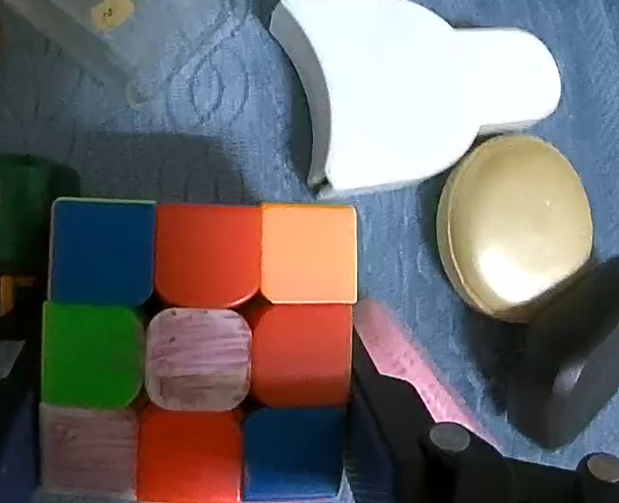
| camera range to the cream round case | 14.6 cm. |
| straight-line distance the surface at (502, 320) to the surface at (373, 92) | 7.2 cm. |
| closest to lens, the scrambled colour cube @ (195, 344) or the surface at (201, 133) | The scrambled colour cube @ (195, 344). |
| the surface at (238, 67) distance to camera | 14.7 cm. |
